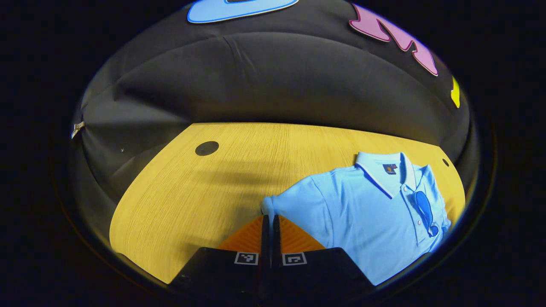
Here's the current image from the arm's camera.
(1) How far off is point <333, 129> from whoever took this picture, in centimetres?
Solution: Around 30.6cm.
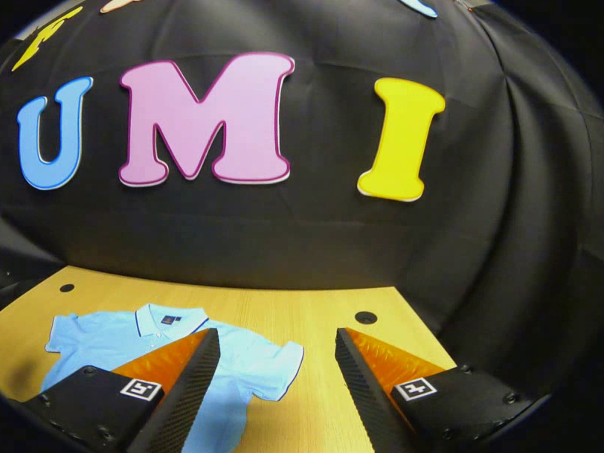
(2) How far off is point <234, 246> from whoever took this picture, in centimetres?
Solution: Around 54.1cm.
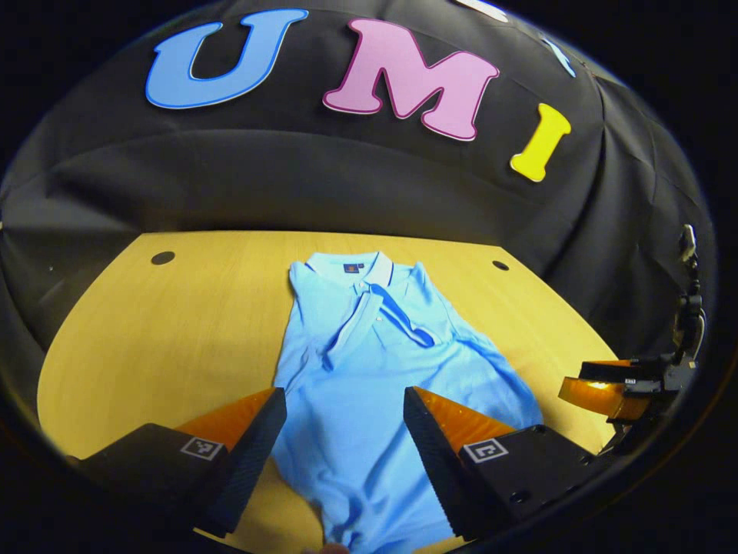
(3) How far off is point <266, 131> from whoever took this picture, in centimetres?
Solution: Around 33.8cm.
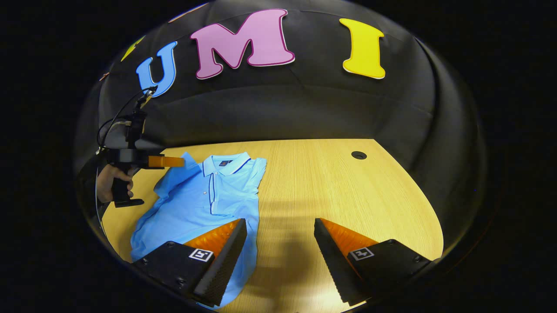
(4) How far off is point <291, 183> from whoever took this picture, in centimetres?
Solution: Around 33.1cm.
